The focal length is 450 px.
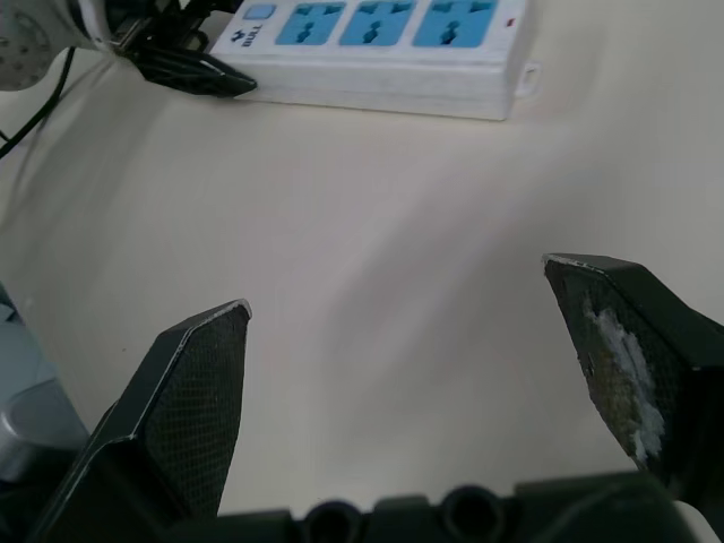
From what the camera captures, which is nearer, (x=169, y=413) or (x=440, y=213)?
(x=169, y=413)

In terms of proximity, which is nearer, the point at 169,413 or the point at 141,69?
the point at 169,413

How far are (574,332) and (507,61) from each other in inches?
5.22

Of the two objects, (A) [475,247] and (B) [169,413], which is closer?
(B) [169,413]

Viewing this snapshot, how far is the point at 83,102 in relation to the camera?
0.336m

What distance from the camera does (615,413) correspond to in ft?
0.252

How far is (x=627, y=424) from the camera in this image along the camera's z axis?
73 millimetres

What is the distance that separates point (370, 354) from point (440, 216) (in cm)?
6.6

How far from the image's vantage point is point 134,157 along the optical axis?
11.34 inches

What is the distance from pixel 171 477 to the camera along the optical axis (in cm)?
6.2

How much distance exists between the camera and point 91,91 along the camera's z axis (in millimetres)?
339

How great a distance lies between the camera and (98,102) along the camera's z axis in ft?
1.080

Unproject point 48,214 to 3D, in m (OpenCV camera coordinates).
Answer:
(-0.210, -0.038, 0.300)

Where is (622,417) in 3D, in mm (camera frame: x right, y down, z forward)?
(45, 25, 74)

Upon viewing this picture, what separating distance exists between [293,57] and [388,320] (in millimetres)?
138

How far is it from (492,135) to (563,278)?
12.3 centimetres

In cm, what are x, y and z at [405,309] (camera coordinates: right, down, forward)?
(2.0, 1.6, 18.1)

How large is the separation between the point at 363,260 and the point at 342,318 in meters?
0.027

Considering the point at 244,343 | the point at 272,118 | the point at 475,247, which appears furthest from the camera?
the point at 272,118

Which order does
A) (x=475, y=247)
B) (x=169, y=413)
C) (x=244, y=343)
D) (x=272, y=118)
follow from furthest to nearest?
1. (x=272, y=118)
2. (x=475, y=247)
3. (x=244, y=343)
4. (x=169, y=413)

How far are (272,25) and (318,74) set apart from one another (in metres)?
0.045

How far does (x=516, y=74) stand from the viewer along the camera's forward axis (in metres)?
0.196

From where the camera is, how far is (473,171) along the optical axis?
0.194 metres
